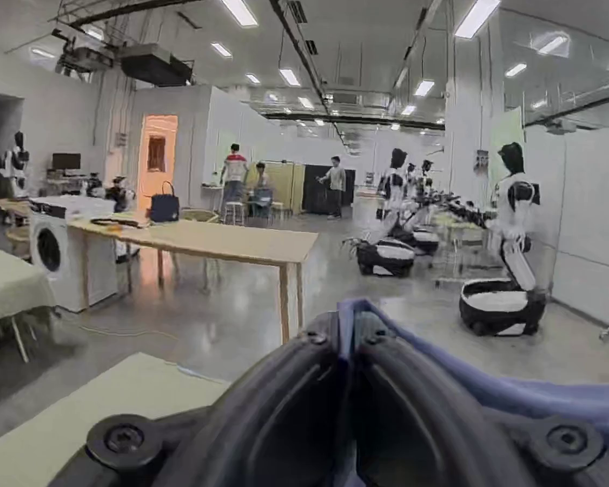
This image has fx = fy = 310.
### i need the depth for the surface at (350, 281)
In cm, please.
Its depth is about 354.3 cm.

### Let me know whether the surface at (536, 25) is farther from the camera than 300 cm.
Yep

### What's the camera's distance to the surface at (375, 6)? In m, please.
About 5.162 m.

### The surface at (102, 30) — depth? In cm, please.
Maybe 491.0 cm.

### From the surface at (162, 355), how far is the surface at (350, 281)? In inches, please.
That's roughly 89.0 in.

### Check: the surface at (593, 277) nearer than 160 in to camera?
Yep

